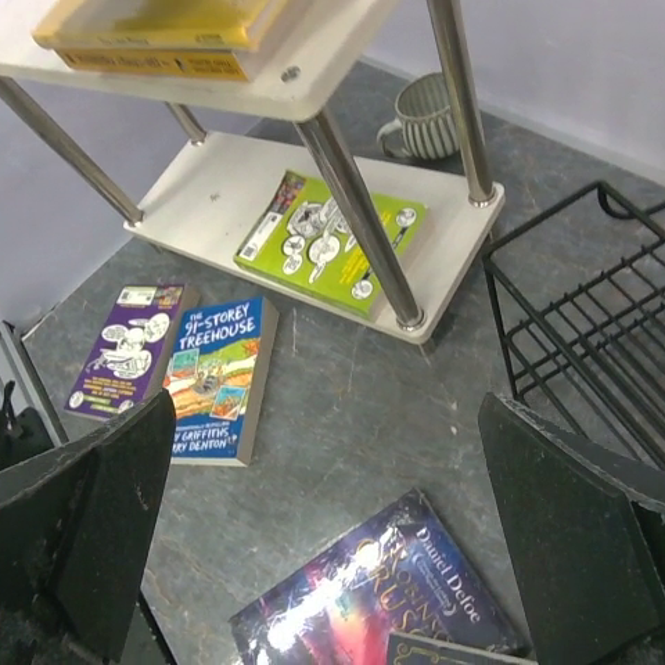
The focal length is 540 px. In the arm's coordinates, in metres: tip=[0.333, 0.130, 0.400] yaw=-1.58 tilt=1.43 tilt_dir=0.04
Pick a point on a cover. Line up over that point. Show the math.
Cover: at (396, 574)
Where the gripper would land: (480, 580)
Gap right in the image ~ -0.070 m
Gap up in the image ~ 0.008 m
Image right, in the arm's axes = (cos(yaw), sin(yaw)) = (cos(-1.58), sin(-1.58)) = (-0.009, -1.000)
Image up, in the arm's axes = (-sin(yaw), cos(yaw)) = (1.000, -0.009)
Move = gap right * image right + gap up * image up = -0.070 * (-0.009, -1.000) + 0.008 * (1.000, -0.009) = (0.009, 0.070) m
New position = tip + move = (0.333, 0.130) + (0.009, 0.070) = (0.342, 0.200) m
Length of the move = sqrt(0.009**2 + 0.070**2) = 0.071 m
Lined up before moving (within 0.02 m)? 0.071 >= 0.02, so no
